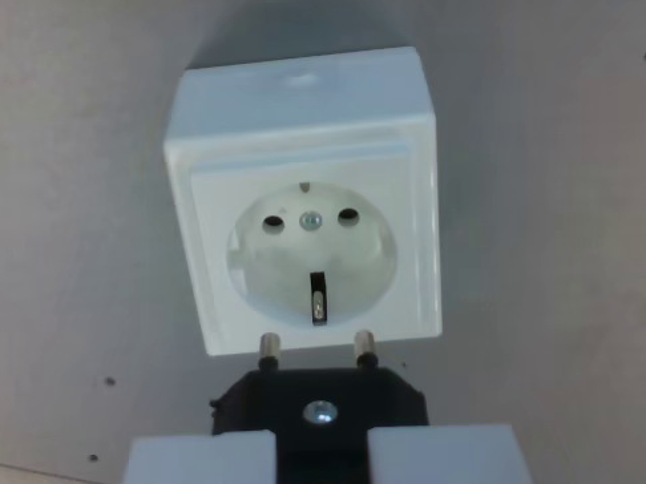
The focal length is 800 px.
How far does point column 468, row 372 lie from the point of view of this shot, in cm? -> 27 centimetres
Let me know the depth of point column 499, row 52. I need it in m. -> 0.22 metres
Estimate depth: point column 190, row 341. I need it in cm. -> 26 centimetres
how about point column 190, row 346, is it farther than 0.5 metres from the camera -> nope
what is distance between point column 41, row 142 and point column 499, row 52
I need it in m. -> 0.13 metres
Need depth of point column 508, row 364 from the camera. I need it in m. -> 0.27 metres
